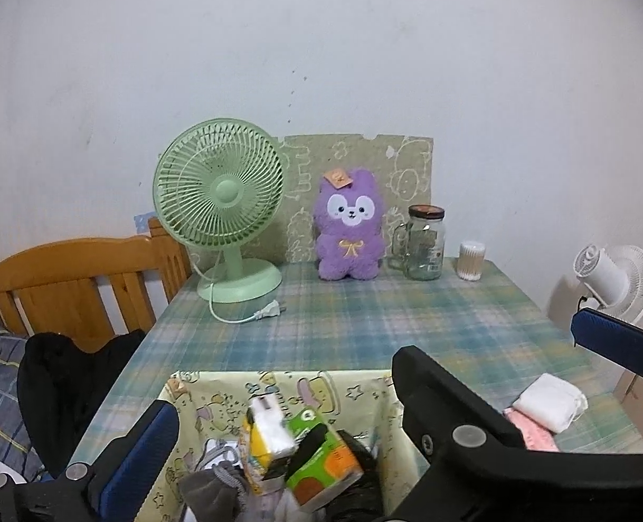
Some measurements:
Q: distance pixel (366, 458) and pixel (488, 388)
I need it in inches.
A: Around 8.1 in
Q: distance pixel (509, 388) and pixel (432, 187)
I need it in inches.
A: Around 18.5 in
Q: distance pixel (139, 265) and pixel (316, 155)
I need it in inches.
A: Around 18.9 in
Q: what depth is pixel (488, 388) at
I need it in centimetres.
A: Around 34.2 cm
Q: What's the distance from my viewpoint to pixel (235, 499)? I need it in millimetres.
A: Around 197 mm
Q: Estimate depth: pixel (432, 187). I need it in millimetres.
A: Around 683 mm
